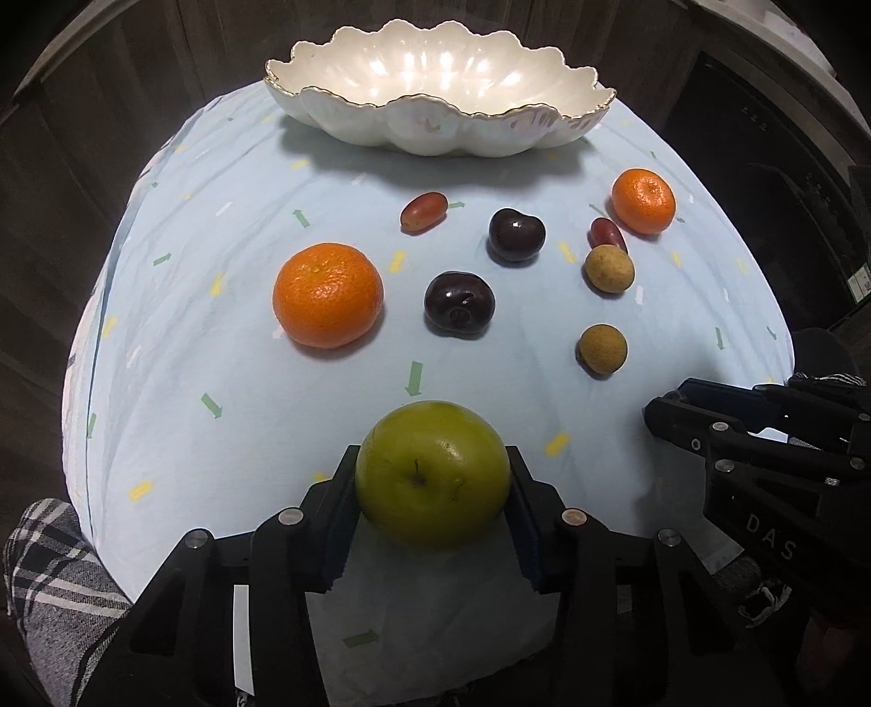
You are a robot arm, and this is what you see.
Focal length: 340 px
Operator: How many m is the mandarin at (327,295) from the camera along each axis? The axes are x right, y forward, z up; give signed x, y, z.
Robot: (-0.039, 0.120, 0.028)
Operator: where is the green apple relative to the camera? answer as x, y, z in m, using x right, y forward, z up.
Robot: (0.001, 0.087, -0.027)
